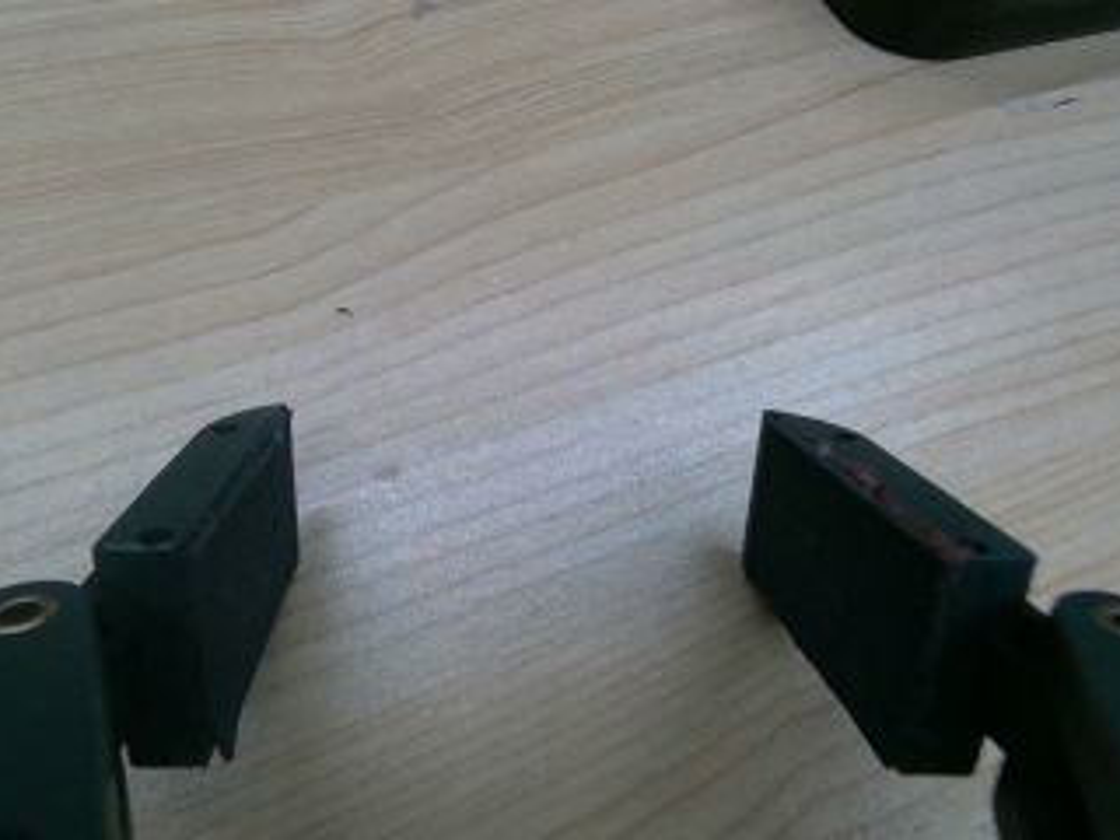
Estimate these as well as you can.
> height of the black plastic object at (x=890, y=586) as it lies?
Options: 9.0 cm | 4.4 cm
4.4 cm
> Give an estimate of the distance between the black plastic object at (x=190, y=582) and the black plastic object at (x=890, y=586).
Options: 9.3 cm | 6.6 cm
6.6 cm
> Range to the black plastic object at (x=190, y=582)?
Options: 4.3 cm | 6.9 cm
6.9 cm
